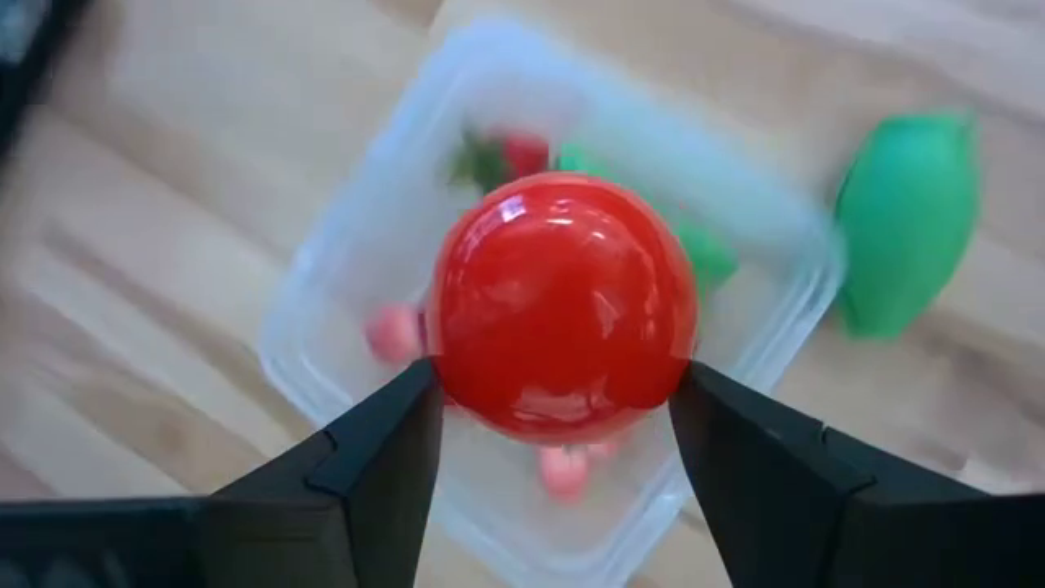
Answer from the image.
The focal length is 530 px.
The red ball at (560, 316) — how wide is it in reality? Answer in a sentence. The real-world width of the red ball at (560, 316) is close to 0.051 meters.
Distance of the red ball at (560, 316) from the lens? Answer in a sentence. From the lens, the red ball at (560, 316) is about 0.091 meters away.
